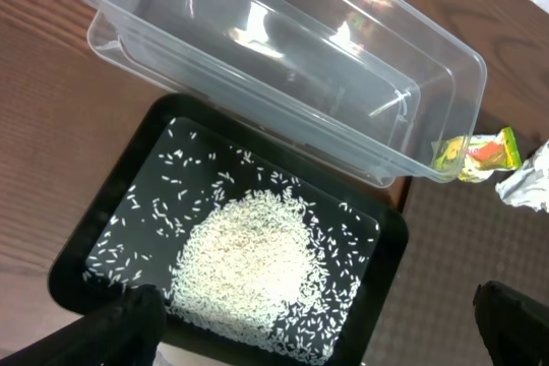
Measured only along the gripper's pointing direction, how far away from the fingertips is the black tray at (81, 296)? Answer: 126 millimetres
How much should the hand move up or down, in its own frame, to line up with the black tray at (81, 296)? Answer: down by 127 millimetres
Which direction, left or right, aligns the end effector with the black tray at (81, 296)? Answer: left
